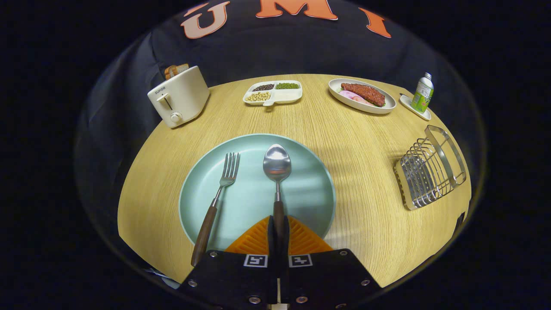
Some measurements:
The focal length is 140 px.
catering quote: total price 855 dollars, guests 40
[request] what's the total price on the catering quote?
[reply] the total price is 855 dollars.
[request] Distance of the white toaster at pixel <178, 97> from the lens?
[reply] 9.9 inches
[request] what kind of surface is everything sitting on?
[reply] a light wood-look table
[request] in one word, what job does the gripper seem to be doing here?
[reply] tidying
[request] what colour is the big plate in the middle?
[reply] pale mint green
